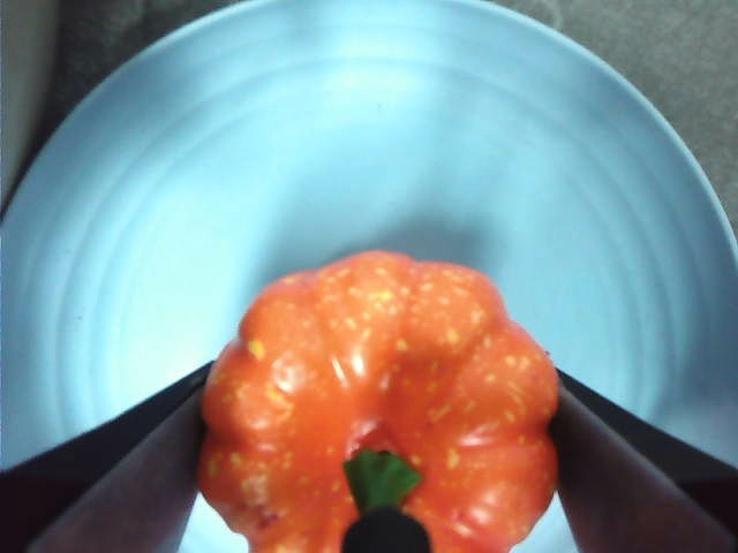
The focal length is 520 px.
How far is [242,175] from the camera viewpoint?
15.7 cm

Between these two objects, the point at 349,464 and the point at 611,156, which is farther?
the point at 611,156

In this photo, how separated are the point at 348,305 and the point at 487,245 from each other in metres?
0.070

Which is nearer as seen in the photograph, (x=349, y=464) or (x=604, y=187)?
(x=349, y=464)

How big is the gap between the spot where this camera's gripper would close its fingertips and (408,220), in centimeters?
5.1

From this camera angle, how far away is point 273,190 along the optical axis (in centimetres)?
15.8

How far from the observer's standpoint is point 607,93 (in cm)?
14.0

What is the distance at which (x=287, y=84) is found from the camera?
0.150 metres

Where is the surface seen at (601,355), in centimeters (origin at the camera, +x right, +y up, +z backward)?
(6.9, -2.5, -16.1)

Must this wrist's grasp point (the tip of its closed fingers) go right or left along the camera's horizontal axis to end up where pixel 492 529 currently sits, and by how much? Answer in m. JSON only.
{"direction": "right", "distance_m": 0.020}

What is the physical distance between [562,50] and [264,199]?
0.305ft

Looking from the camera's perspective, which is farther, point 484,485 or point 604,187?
point 604,187

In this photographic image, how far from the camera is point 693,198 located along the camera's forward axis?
141 mm

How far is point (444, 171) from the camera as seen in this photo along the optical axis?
6.24 inches

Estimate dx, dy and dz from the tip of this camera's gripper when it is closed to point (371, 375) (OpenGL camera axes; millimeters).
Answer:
(-1, 7, 34)

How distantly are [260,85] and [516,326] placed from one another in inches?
3.84

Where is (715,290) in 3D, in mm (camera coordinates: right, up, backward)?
(93, -4, -144)

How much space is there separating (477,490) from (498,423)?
1.2cm

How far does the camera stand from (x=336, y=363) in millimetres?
100

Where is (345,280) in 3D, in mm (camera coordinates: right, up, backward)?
(-7, -1, -108)

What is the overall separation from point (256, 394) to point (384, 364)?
0.081 feet

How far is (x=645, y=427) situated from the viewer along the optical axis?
9.7 cm

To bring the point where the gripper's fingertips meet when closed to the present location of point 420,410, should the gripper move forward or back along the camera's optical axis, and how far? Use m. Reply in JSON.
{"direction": "back", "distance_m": 0.036}

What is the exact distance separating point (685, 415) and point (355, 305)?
0.364ft

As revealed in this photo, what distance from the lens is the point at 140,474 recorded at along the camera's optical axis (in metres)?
0.090
